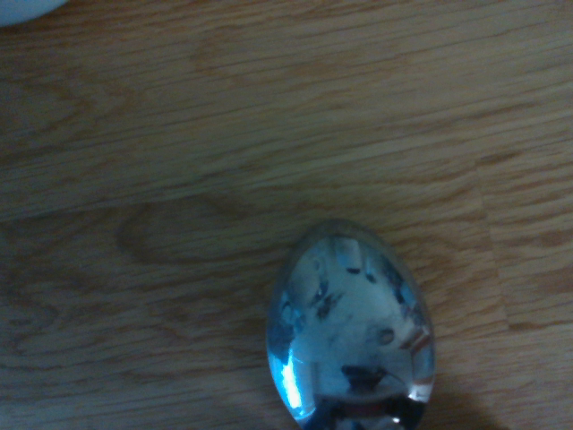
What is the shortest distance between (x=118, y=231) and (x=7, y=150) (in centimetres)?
4.3

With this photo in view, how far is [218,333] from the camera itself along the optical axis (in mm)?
154

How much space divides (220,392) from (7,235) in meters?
0.077

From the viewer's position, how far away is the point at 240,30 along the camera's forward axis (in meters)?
0.171

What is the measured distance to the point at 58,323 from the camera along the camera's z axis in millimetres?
155

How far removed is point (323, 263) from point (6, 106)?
10.9cm

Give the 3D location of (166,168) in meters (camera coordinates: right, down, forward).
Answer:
(-0.036, -0.012, 0.163)

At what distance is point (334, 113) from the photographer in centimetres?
16.6

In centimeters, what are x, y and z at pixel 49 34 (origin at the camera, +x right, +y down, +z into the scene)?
(-7.5, -5.5, 17.2)

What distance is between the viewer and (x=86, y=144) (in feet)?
0.542

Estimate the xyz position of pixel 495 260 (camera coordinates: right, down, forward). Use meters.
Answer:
(0.060, 0.014, 0.157)

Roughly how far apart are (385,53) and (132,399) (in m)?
0.126

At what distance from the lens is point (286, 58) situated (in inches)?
6.67

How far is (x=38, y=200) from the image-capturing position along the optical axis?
162mm

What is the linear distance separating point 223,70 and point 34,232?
0.074m

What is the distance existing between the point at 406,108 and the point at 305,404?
3.57 inches

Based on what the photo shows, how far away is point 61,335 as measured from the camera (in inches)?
6.09

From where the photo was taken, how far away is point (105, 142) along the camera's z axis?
165 millimetres
